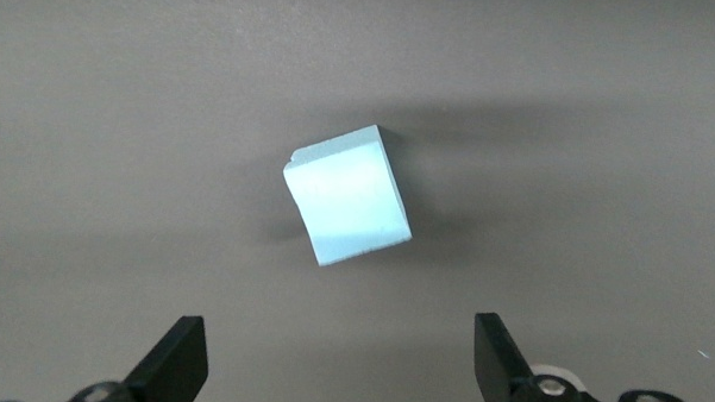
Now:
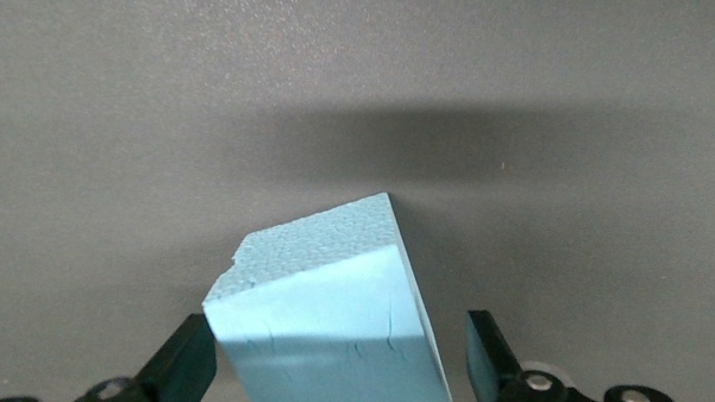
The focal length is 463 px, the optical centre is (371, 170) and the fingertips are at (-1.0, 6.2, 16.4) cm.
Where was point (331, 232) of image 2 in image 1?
[344, 141]
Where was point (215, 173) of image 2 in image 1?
[277, 114]
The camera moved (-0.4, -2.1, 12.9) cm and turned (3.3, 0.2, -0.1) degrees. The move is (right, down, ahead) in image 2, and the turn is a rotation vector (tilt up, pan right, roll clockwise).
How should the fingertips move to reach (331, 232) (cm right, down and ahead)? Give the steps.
Same point in image 1: (344, 141)
Lens distortion: small
Corrected for the turn = (344, 141) rotated by (-3.3, -0.2, 0.1) degrees = (342, 168)
Disparity in y = 168 - 232 = -64 px
Pixels from centre = 168 - 170 = -2 px
Depth = (focal length * move down - pixels from centre * move ahead) / disparity = (463 * (-2.1) - (-2) * 12.9) / (-64) = (-972.3 - (-25.8)) / (-64) = -946.5 / (-64) = 14.8 cm
Right of the camera = (x - centre x) * depth / focal length = (331 - 371) * 14.8 / 463 = -1.3 cm
Down from the camera = (y - centre y) * depth / focal length = (232 - 170) * 14.8 / 463 = 2.0 cm
From the fingertips = (right, down, depth) - fingertips = (-1.3, 2.0, 14.8) - (-1.0, 6.2, 16.4) = (-0.3, -4.2, -1.6) cm
Between the fingers? no
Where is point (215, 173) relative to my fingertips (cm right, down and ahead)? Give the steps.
Same point in image 1: (277, 114)
Lens distortion: small
Corrected for the turn = (277, 114) rotated by (-3.3, -0.2, 0.1) degrees = (276, 141)
Disparity in x = 276 - 215 = 61 px
Pixels from centre = 276 - 371 = -95 px
Depth = (focal length * move right - pixels from centre * move ahead) / disparity = (463 * (-0.4) - (-95) * 12.9) / 61 = (-185.2 - (-1225.5)) / 61 = 1040.3 / 61 = 17.1 cm
Right of the camera = (x - centre x) * depth / focal length = (215 - 371) * 17.1 / 463 = -5.8 cm
Down from the camera = (y - centre y) * depth / focal length = (173 - 170) * 17.1 / 463 = 0.1 cm
From the fingertips = (right, down, depth) - fingertips = (-5.8, 0.1, 17.1) - (-1.0, 6.2, 16.4) = (-4.8, -6.1, 0.7) cm
Between the fingers? no
